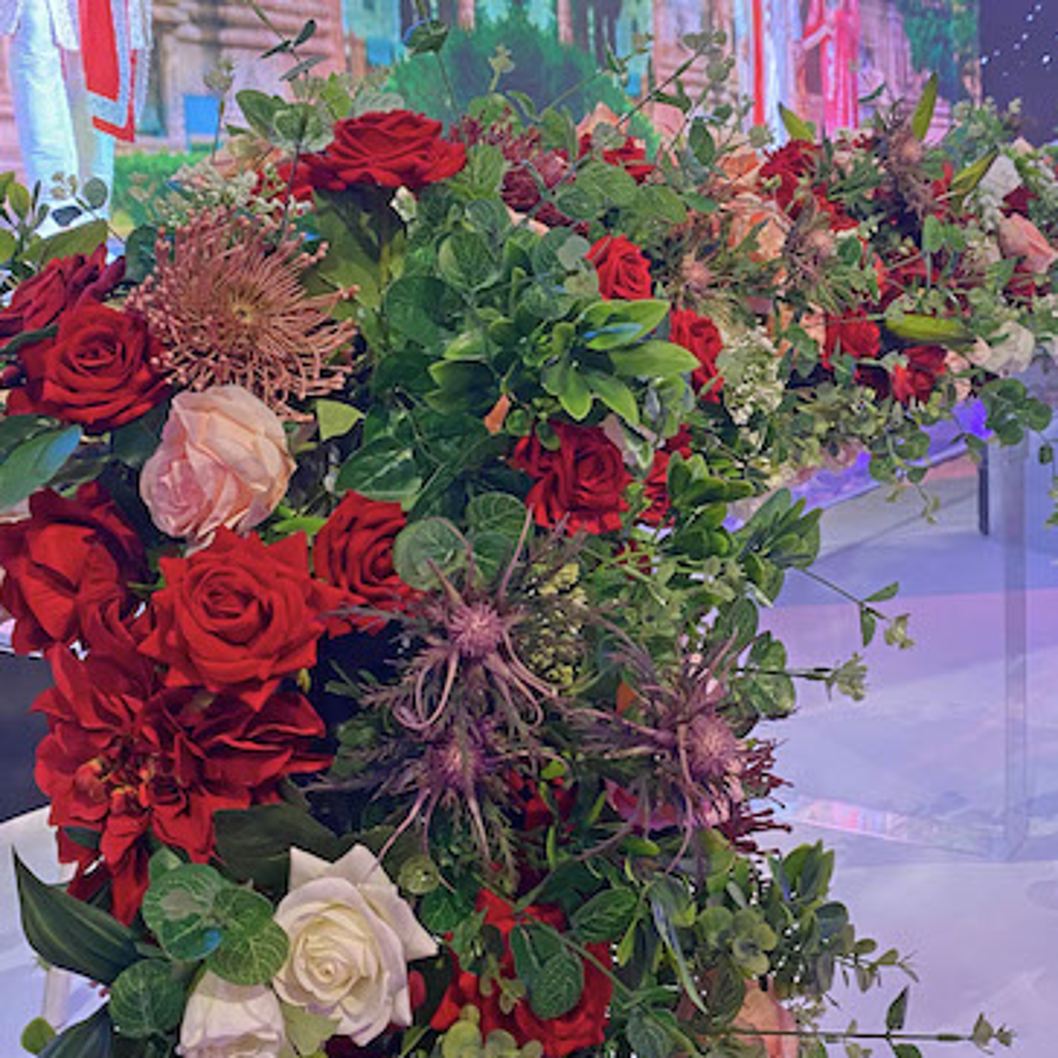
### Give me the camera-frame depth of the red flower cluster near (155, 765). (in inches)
roughly 44.5 in

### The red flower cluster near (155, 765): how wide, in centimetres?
roughly 15.0 cm

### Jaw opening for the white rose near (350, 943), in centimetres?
roughly 9.1 cm

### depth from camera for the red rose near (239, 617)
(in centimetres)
roughly 110.0 cm

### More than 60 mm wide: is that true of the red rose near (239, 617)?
yep

